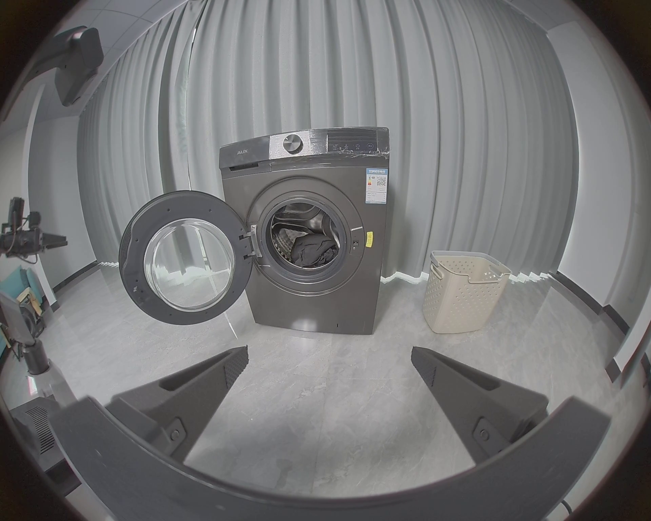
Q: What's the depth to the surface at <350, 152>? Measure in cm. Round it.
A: 47 cm.
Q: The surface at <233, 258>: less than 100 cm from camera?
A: Yes.
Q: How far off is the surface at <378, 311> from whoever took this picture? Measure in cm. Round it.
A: 95 cm.
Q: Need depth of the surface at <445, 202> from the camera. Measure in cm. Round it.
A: 100 cm.
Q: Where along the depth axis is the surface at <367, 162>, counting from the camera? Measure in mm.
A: 482 mm.
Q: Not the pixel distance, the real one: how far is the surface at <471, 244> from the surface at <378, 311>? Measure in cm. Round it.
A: 89 cm.
